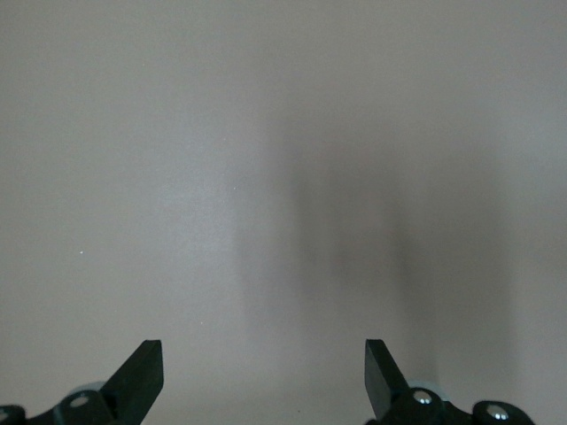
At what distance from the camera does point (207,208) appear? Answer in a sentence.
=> The depth of point (207,208) is 14.3 inches.
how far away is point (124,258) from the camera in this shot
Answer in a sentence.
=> The depth of point (124,258) is 14.1 inches.
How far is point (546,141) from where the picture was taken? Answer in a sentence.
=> The estimated depth of point (546,141) from the camera is 15.4 inches.
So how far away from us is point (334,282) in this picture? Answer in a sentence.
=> The scene depth at point (334,282) is 14.9 inches.
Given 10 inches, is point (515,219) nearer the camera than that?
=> No.
